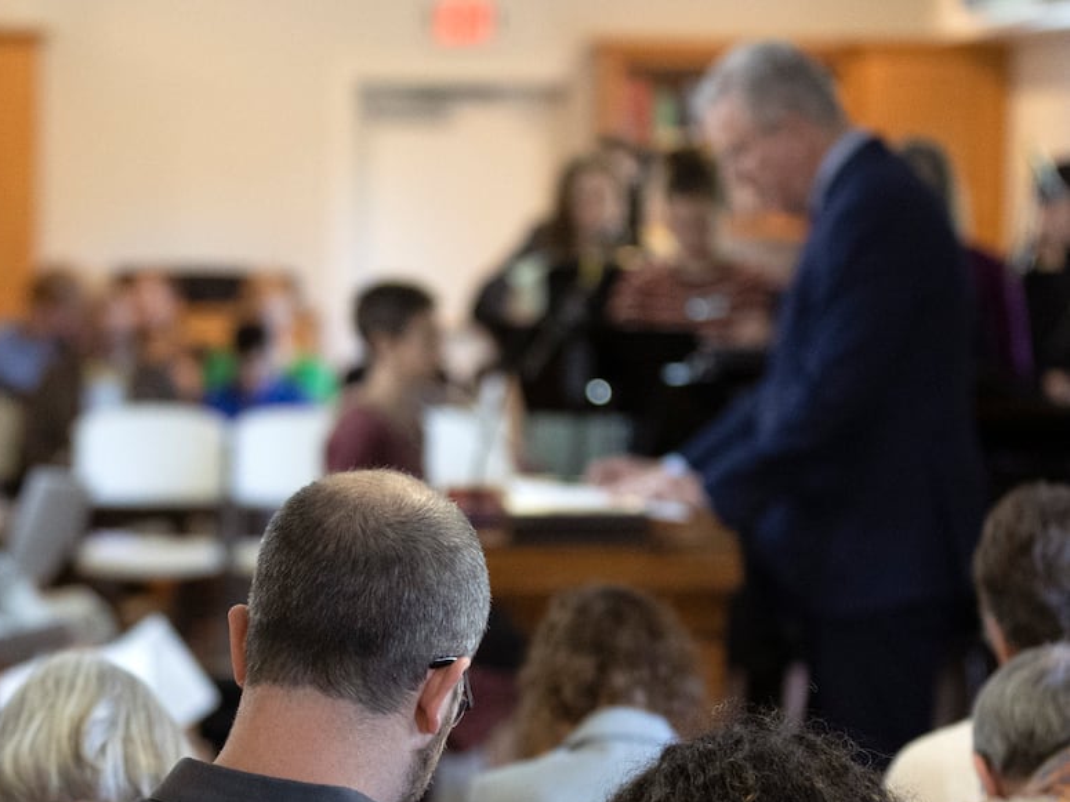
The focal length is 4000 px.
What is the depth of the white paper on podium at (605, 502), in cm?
777.0
